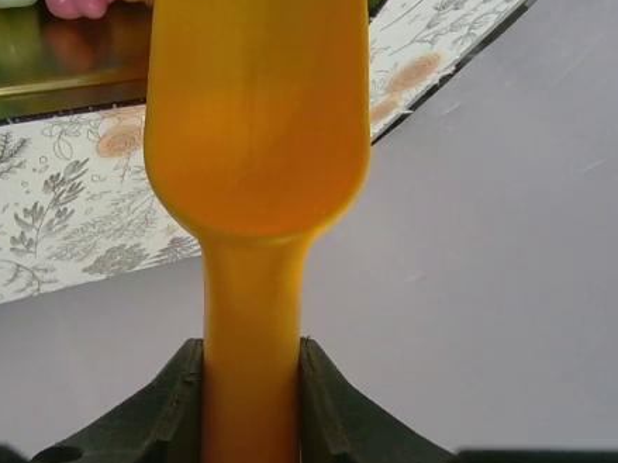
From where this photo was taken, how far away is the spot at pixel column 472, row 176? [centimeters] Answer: Approximately 46.1 cm
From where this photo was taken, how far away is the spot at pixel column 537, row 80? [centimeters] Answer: Approximately 41.7 cm
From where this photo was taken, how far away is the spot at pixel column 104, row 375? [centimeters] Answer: Approximately 46.6 cm
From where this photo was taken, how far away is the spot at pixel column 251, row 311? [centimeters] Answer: Approximately 11.3 cm
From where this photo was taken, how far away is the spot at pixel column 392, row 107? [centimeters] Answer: Approximately 41.6 cm
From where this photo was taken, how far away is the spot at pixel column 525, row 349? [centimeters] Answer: Approximately 44.1 cm
